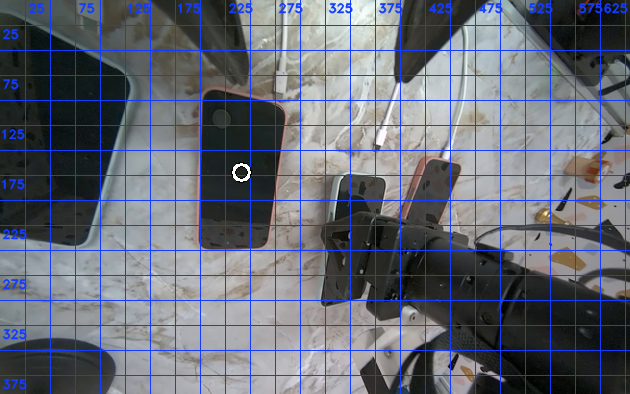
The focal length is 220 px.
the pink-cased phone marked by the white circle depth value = 0.210 metres.
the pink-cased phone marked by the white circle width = 0.072 metres.
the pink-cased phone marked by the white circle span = 0.146 metres.
